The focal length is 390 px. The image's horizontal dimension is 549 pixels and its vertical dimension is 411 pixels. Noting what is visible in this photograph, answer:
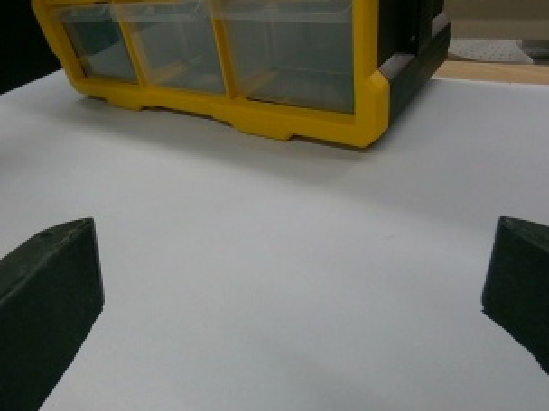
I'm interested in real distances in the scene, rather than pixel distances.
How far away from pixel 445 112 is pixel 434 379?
223mm

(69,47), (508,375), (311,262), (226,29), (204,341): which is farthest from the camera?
(69,47)

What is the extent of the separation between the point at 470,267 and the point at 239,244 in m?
0.120

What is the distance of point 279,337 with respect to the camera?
0.576 ft

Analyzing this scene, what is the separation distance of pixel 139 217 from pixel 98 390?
121 millimetres

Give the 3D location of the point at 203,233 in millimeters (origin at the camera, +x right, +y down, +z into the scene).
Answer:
(-44, 17, 241)

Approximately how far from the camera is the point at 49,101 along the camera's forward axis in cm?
48.9

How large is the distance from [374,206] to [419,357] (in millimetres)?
99

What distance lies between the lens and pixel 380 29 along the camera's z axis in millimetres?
242

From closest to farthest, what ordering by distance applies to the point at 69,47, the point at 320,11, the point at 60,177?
the point at 320,11
the point at 60,177
the point at 69,47

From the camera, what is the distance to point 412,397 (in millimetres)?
148

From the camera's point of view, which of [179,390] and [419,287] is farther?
[419,287]

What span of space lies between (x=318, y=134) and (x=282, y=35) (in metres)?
0.074

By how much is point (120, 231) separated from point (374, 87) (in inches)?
7.38

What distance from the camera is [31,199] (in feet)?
0.997

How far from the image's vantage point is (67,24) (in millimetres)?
419

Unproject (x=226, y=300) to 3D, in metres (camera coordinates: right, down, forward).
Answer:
(-0.024, 0.048, 0.197)

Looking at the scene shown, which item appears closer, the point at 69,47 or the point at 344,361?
the point at 344,361

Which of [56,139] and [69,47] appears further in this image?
[69,47]

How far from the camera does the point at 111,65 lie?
42.2 cm

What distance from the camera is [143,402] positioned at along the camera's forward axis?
160 millimetres

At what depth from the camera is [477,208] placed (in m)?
0.222

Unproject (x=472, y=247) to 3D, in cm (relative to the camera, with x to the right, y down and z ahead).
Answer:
(9.8, 2.1, 20.0)
